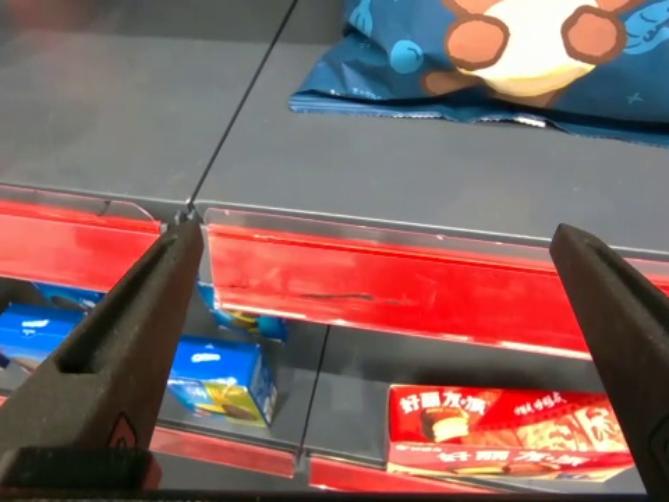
Prompt: Is the surface at (563, 41) at less than 10 cm from the camera?
(A) Yes (B) No
Response: (B)

Prompt: Looking at this photo, would you say the surface at (386, 375) is nearer to the camera than the surface at (501, 297)?
(A) No (B) Yes
Response: (A)

Prompt: Looking at this photo, what's the depth of the surface at (332, 62)?
(A) 11.1 cm (B) 22.5 cm (C) 93.1 cm (D) 45.8 cm
Response: (B)

Prompt: Under 51 cm from the camera, the surface at (82, 102)?
(A) Yes (B) No
Response: (A)

Prompt: Is the camera closer to the surface at (159, 226) than to the surface at (630, 53)?
(A) No (B) Yes
Response: (A)

